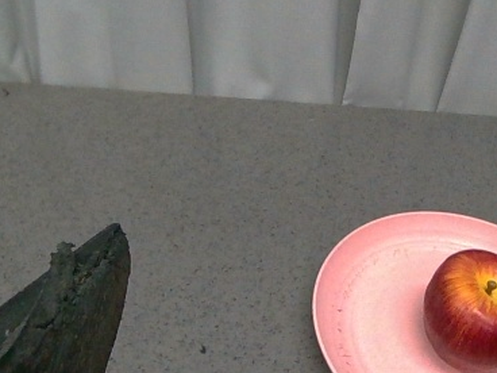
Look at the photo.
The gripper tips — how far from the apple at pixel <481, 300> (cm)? 29.5 centimetres
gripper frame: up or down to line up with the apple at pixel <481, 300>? down
